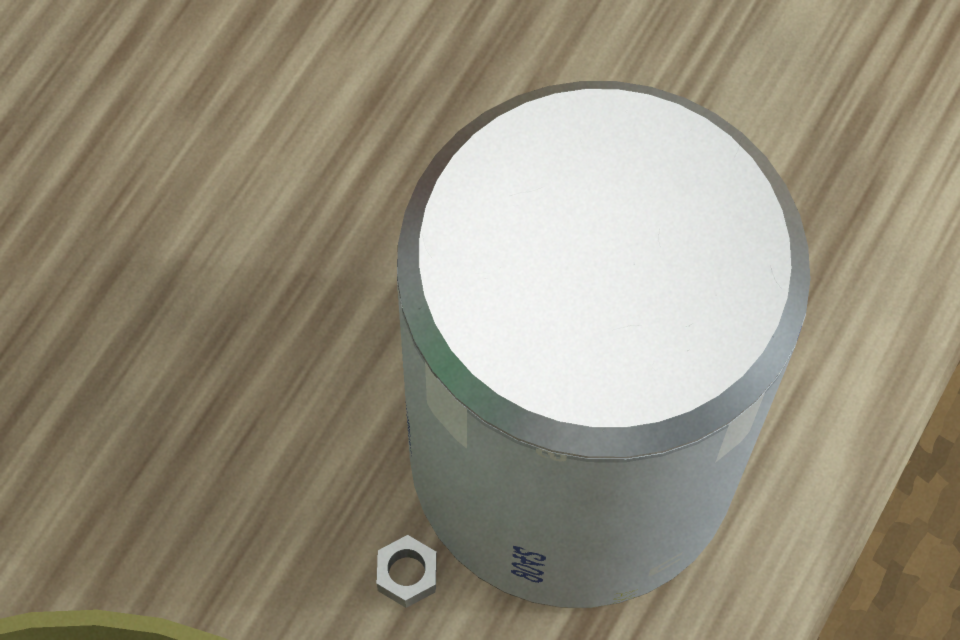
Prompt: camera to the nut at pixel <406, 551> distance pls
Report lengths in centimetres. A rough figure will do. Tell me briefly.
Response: Around 44 centimetres.

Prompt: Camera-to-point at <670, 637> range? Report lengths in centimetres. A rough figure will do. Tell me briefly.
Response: About 44 centimetres.

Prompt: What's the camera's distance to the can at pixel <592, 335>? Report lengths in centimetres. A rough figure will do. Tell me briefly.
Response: About 35 centimetres.

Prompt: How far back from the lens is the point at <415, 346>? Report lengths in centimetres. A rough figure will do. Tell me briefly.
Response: It's about 35 centimetres away.

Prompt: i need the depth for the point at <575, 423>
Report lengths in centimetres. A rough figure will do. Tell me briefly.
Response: 34 centimetres from the camera.

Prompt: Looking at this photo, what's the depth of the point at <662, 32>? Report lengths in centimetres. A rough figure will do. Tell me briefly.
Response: Approximately 50 centimetres.

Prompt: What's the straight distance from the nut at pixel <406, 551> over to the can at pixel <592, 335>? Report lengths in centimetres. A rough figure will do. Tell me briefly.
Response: About 11 centimetres, straight-line.

